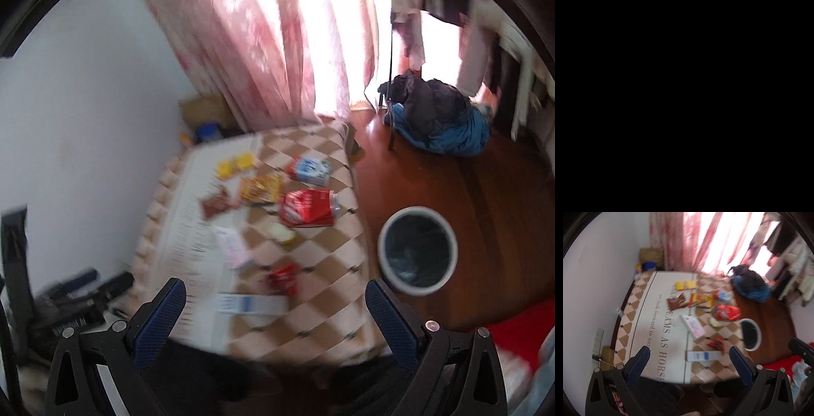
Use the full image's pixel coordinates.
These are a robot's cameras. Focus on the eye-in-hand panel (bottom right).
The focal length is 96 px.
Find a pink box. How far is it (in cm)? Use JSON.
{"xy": [694, 326], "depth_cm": 35.9}
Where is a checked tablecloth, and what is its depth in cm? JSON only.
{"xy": [657, 300], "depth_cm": 43.4}
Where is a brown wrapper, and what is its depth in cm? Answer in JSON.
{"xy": [677, 303], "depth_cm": 41.4}
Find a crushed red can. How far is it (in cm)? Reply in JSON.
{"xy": [728, 312], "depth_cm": 38.4}
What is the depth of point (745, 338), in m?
0.759
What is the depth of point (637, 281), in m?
0.479
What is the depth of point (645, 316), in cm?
39.2
